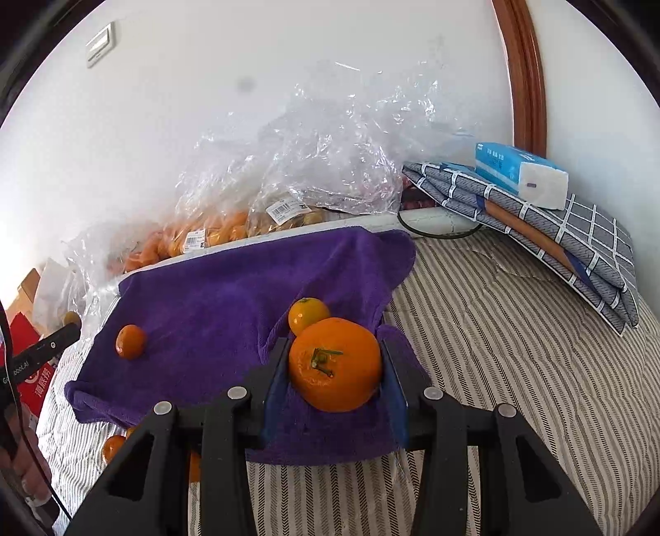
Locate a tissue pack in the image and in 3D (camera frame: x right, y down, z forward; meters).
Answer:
(519, 173), at (0.216, -0.125, 0.219)

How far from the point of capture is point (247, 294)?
0.818 feet

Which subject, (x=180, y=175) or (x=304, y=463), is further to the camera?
(x=180, y=175)

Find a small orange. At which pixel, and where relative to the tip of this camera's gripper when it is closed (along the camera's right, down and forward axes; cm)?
(307, 314), offset (-2.1, -1.2, 5.4)

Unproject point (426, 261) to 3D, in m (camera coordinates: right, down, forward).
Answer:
(0.096, -0.020, 0.254)

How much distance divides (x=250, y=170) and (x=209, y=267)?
174mm

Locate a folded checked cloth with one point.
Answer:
(557, 239)

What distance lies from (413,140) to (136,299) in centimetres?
38.5

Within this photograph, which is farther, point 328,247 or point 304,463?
point 328,247

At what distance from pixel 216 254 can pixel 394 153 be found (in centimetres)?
22.9

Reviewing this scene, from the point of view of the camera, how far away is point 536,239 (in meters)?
0.181

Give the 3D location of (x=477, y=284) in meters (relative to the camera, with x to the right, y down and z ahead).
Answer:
(0.136, 0.004, 0.215)

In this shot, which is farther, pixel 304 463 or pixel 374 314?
pixel 374 314

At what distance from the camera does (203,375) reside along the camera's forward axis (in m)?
0.185

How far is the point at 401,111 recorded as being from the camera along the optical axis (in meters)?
0.188

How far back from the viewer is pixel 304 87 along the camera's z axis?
25.4cm

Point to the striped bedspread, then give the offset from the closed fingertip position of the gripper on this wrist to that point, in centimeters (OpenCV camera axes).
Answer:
[495, 330], offset (12.7, 0.3, 4.3)

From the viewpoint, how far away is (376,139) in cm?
23.8

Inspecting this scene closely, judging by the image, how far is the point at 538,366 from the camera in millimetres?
137

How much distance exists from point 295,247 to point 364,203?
89 millimetres

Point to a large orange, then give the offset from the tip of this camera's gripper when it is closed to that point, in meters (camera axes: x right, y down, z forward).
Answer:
(335,365), offset (-0.001, -0.004, -0.036)

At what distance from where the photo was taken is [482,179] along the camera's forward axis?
0.712 feet
